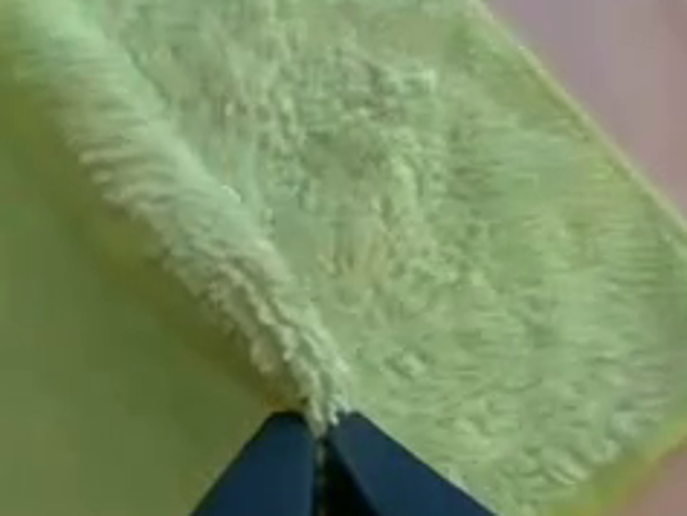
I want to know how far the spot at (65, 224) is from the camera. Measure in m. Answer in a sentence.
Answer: The spot at (65, 224) lies at roughly 0.169 m from the camera.
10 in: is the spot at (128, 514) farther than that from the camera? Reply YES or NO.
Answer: NO
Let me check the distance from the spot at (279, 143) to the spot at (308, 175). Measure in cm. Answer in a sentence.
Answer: The straight-line distance between the spot at (279, 143) and the spot at (308, 175) is 0.9 cm.
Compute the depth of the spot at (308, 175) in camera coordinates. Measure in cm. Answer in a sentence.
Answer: In camera coordinates, the spot at (308, 175) has a depth of 19.4 cm.
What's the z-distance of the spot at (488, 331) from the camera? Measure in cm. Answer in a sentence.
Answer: In this image, the depth of the spot at (488, 331) is roughly 18.9 cm.
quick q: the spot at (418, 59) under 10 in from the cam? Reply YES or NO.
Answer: YES
